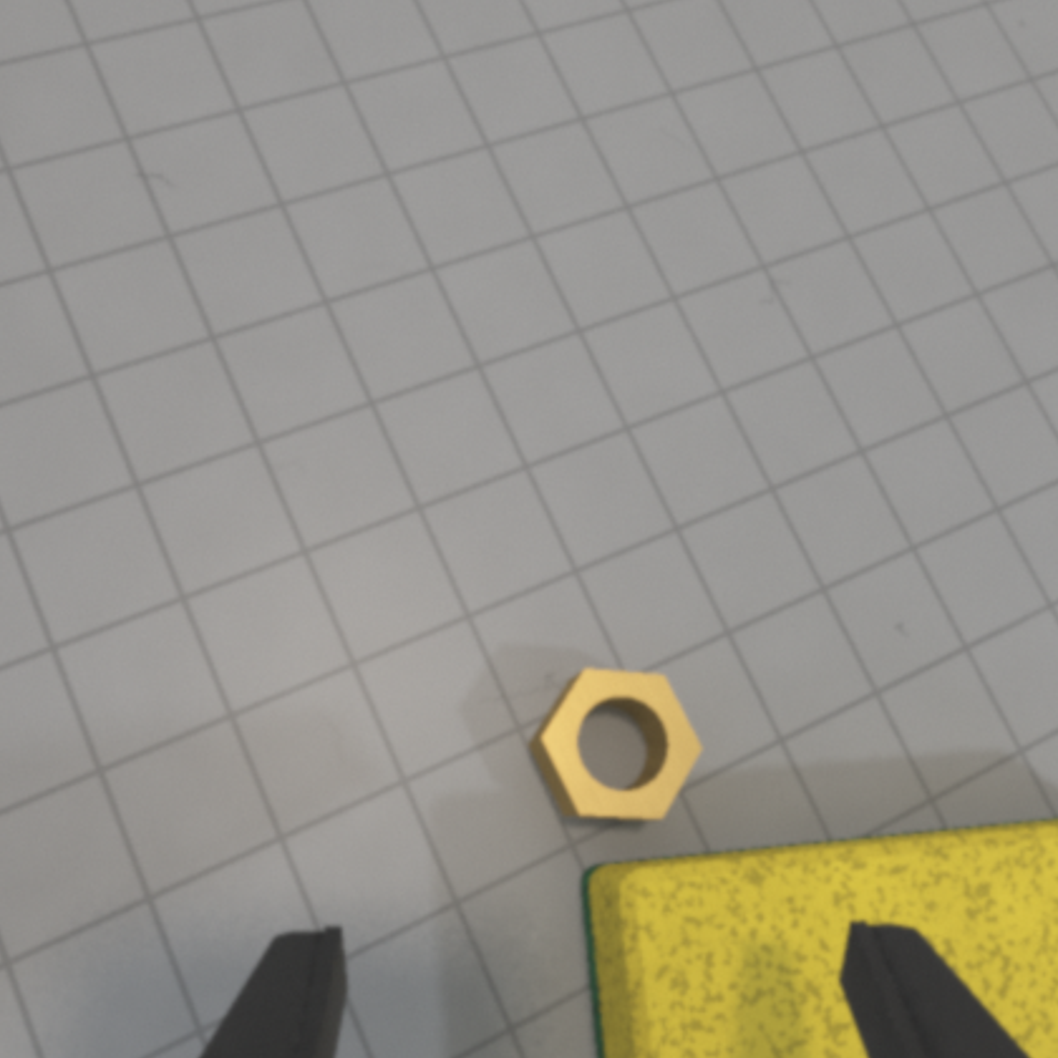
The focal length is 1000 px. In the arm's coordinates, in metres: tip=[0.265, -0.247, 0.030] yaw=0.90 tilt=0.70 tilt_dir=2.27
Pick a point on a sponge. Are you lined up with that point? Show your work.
Sponge: at (1023, 925)
Where the gripper would land if it went straight down: (516, 916)
Offset right in the image: about 0.080 m
Offset up in the image: about -0.001 m
Image right, in the arm's axes = (cos(yaw), sin(yaw)) = (cos(0.90), sin(0.90)) = (0.622, 0.783)
Image up, in the arm's axes = (-sin(yaw), cos(yaw)) = (-0.783, 0.622)
Move = offset right * image right + offset up * image up = 0.080 * (0.622, 0.783) + (-0.001) * (-0.783, 0.622) = (0.051, 0.062) m
New position = tip + move = (0.265, -0.247) + (0.051, 0.062) = (0.316, -0.185) m
Length of the move = sqrt(0.051^2 + 0.062^2) = 0.080 m
Lined up (within 0.02 m)? 0.080 >= 0.02, so no
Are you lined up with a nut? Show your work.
Nut: at (653, 724)
Where the gripper would land if it went straight down: (516, 916)
Offset right in the image: about 0.024 m
Offset up in the image: about 0.033 m
Image right, in the arm's axes = (cos(yaw), sin(yaw)) = (cos(0.90), sin(0.90)) = (0.622, 0.783)
Image up, in the arm's axes = (-sin(yaw), cos(yaw)) = (-0.783, 0.622)
Move = offset right * image right + offset up * image up = 0.024 * (0.622, 0.783) + 0.033 * (-0.783, 0.622) = (-0.011, 0.039) m
New position = tip + move = (0.265, -0.247) + (-0.011, 0.039) = (0.254, -0.208) m
Length of the move = sqrt((-0.011)^2 + 0.039^2) = 0.041 m
Lined up (within 0.02 m)? 0.041 >= 0.02, so no
